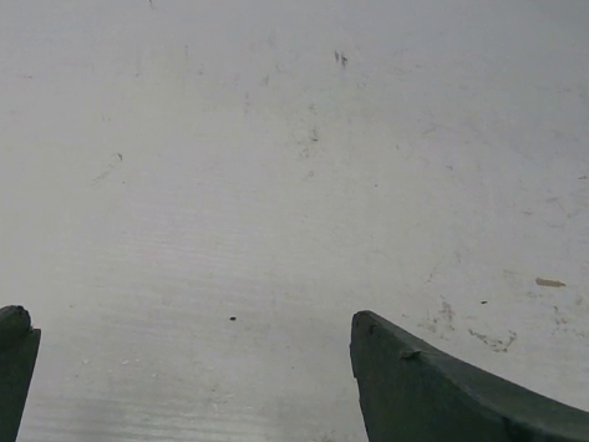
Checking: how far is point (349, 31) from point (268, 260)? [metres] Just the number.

0.158

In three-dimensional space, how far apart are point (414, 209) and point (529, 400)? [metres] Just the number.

0.176

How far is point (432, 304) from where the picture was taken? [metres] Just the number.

0.238

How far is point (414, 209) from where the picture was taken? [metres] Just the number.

0.263

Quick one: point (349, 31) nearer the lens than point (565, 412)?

no

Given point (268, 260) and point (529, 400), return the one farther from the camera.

point (268, 260)

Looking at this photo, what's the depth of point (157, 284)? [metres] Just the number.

0.221

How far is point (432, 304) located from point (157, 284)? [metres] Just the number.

0.117

